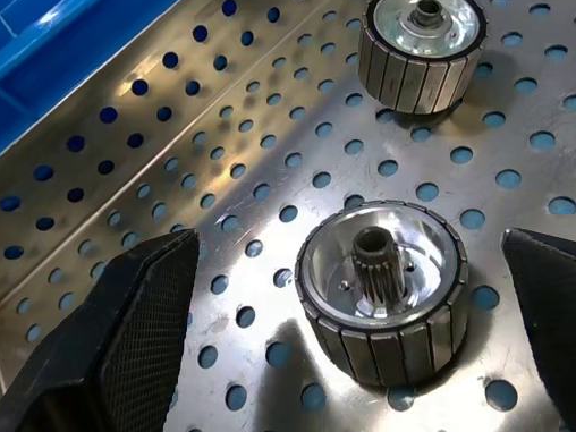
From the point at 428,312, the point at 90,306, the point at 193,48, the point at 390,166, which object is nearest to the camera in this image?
the point at 90,306

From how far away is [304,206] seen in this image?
5.48 inches

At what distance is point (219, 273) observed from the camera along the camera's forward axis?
0.451 feet

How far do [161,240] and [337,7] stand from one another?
13.8 cm

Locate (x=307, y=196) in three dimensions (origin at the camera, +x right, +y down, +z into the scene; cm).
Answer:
(0.6, -0.6, 14.0)

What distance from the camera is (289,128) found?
0.517 feet

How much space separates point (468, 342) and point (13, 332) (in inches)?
5.79

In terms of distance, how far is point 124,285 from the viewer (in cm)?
7.1

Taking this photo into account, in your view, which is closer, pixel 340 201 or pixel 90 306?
pixel 90 306

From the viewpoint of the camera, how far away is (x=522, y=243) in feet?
0.294

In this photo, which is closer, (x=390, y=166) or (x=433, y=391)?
(x=433, y=391)

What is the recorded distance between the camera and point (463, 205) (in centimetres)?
12.0

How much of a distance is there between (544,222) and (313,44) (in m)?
0.110

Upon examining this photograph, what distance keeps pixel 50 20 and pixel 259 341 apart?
4.49 inches

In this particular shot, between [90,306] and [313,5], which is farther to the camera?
[313,5]

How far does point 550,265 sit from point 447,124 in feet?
0.216

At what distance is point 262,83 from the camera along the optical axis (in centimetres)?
17.5

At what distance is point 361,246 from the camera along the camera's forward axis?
0.296 feet

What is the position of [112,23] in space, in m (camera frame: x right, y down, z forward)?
(-0.057, -0.063, 0.145)

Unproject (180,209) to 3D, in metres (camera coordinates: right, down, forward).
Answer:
(-0.037, -0.002, 0.157)

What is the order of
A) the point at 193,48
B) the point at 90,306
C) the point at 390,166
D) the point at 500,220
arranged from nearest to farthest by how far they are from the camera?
the point at 90,306
the point at 500,220
the point at 390,166
the point at 193,48

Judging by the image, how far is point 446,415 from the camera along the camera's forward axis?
9.7 cm
